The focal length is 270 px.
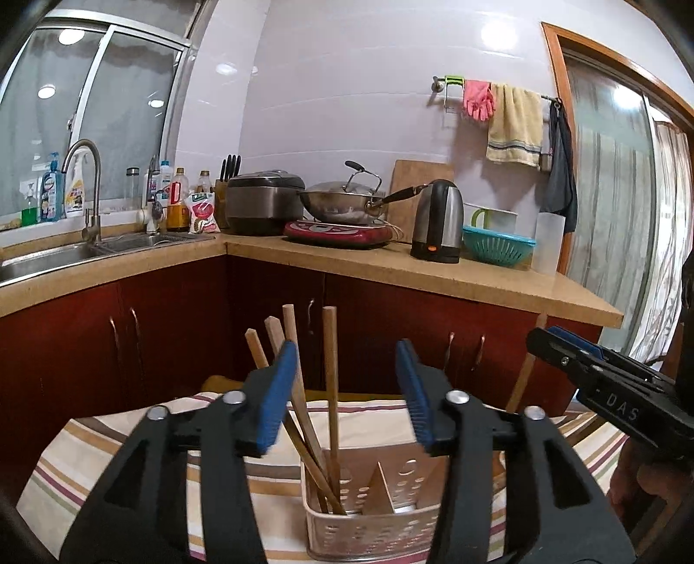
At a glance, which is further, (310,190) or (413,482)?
(310,190)

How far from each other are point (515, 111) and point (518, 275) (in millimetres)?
665

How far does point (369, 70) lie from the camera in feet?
3.315

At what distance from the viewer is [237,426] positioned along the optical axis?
0.211 ft

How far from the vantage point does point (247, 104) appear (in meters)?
1.309

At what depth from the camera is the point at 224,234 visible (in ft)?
3.082

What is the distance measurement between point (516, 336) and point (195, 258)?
852 mm

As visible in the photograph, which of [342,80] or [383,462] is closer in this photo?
[383,462]

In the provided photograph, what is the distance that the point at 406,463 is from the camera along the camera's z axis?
186mm

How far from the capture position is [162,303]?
579 mm

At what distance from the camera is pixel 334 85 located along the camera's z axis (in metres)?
1.093

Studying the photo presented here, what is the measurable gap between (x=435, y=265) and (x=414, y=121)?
2.443 feet

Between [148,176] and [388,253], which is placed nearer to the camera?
[388,253]

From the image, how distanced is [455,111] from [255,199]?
0.910 metres

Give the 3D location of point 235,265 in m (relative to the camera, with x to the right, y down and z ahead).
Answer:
(-0.351, -0.046, 0.787)

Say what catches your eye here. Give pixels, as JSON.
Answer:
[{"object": "striped cloth", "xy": [103, 432]}, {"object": "perforated utensil caddy", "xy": [373, 516]}]

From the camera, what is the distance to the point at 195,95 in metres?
0.976

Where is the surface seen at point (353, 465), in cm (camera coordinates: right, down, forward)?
(0.5, 14.7, 17.5)
